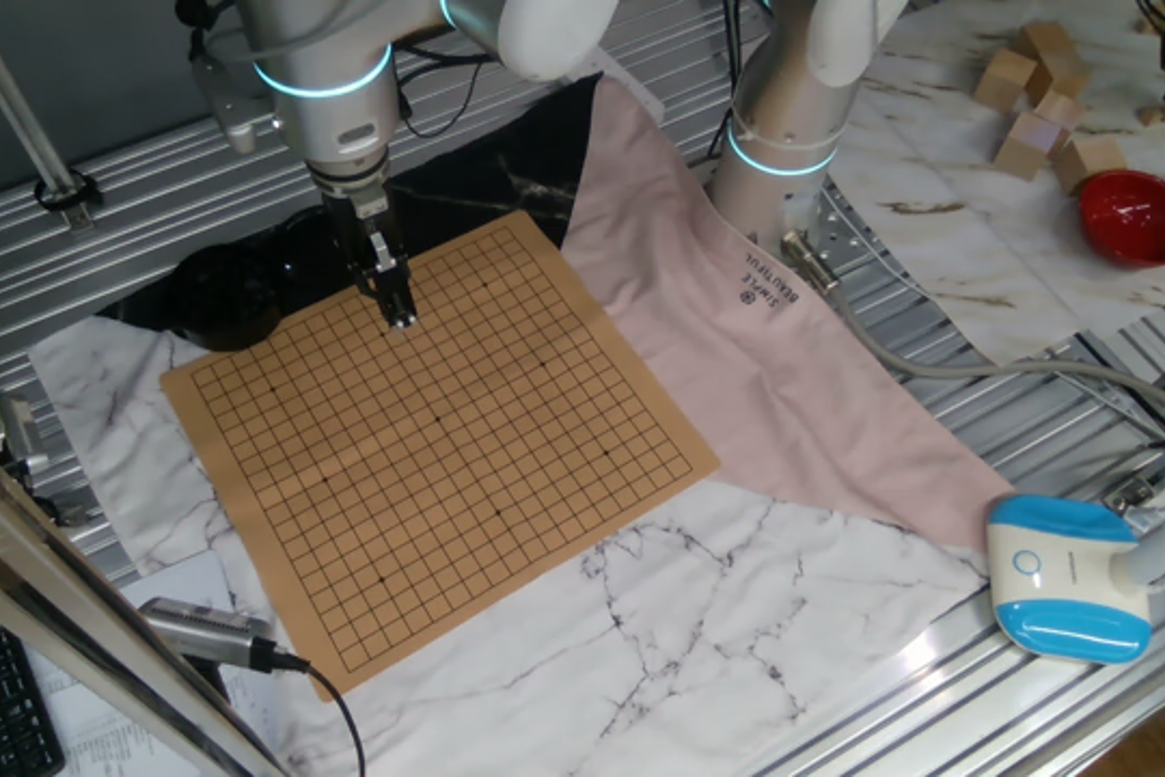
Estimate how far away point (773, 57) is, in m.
1.000
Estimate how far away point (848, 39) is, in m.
0.937
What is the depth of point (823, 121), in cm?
104.3
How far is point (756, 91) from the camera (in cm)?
104.2
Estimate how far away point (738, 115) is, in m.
1.089
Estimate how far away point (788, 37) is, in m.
0.966
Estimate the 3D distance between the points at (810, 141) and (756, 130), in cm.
5.8
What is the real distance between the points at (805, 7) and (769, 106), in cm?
13.5
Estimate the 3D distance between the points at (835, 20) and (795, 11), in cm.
4.3
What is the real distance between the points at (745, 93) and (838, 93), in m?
0.099
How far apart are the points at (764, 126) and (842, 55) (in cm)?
12.4
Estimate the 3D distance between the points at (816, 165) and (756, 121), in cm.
9.4
